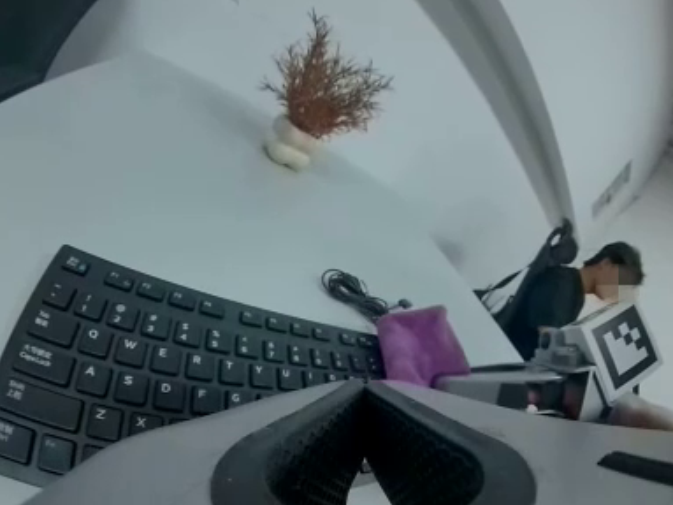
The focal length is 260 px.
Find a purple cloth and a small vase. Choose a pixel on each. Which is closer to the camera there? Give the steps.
Purple cloth: pixel (419, 345), depth ≈ 24.3 cm
Small vase: pixel (290, 148), depth ≈ 48.5 cm
Depths: 24.3 < 48.5
Answer: purple cloth
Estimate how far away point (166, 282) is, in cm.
15.0
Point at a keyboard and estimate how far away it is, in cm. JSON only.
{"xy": [146, 370], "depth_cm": 10.8}
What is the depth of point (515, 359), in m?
0.564
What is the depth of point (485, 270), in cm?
208.5
